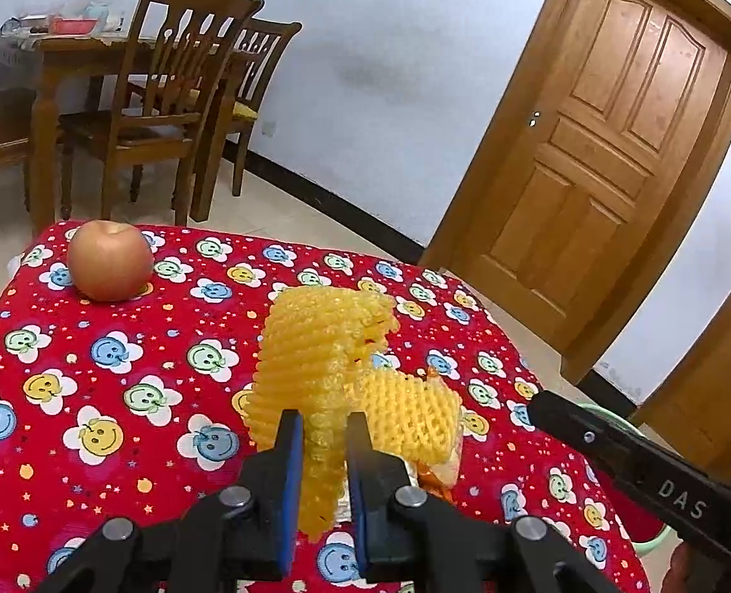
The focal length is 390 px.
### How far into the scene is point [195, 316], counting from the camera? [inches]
11.7 in.

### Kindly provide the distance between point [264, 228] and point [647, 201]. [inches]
71.2 in.

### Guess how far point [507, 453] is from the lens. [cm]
30.5 cm.

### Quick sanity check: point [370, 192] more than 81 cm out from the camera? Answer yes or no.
Yes.

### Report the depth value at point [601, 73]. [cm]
135.7 cm.

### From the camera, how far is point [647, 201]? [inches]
56.7 in.

